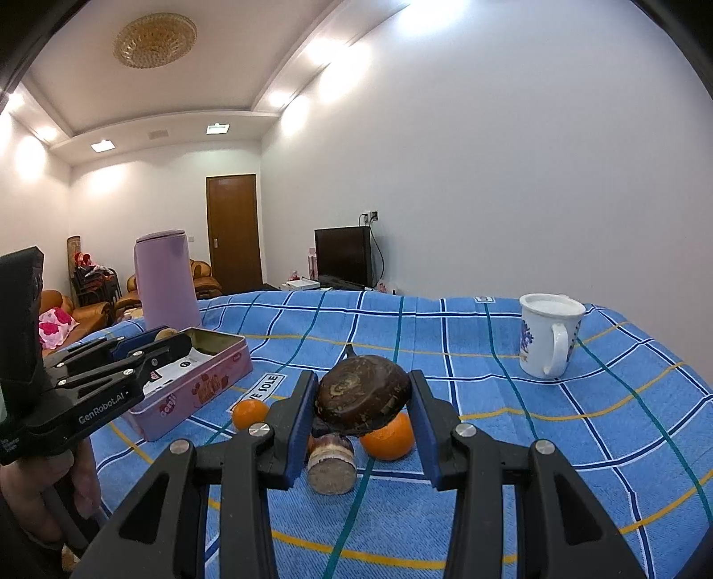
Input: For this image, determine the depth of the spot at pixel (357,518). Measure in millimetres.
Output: 149 mm
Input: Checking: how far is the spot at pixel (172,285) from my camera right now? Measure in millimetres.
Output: 462 mm
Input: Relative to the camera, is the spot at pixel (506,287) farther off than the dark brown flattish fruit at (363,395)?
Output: yes
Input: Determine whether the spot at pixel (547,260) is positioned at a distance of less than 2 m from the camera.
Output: yes
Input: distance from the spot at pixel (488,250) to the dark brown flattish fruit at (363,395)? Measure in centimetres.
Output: 140.8 cm
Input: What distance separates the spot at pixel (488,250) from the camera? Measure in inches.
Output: 51.0 in
